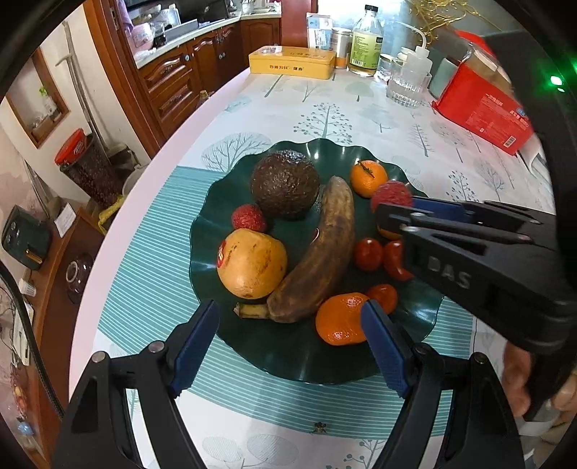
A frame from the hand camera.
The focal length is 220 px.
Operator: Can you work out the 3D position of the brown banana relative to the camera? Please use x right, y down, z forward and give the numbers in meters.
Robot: [0.020, 0.023, 0.154]
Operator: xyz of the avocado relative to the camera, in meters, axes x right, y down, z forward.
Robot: [-0.001, -0.049, 0.167]
